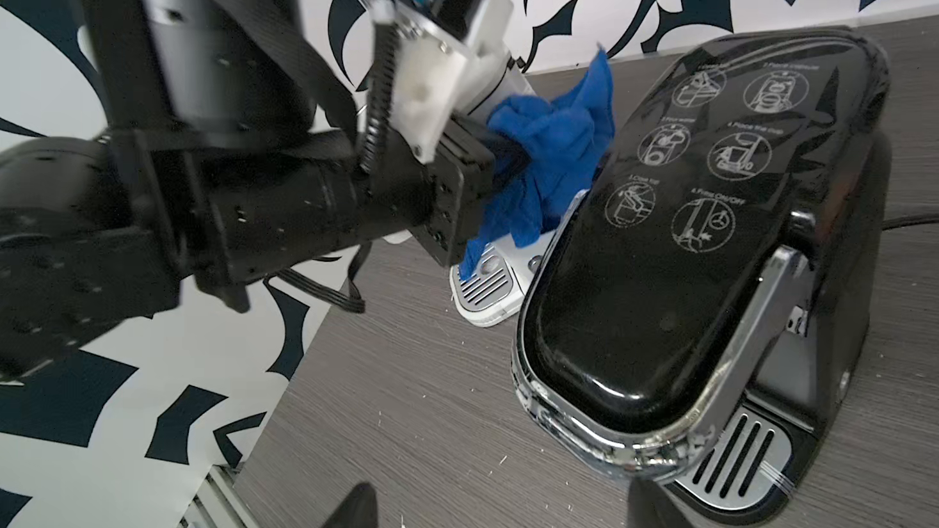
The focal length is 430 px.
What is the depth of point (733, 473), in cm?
29.2
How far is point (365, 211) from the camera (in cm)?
21.6
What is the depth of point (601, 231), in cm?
18.7
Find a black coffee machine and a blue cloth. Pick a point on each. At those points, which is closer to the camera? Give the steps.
Black coffee machine: pixel (696, 312), depth ≈ 15.3 cm
Blue cloth: pixel (564, 130), depth ≈ 29.2 cm
Comparison: 15.3 < 29.2
Closer: black coffee machine
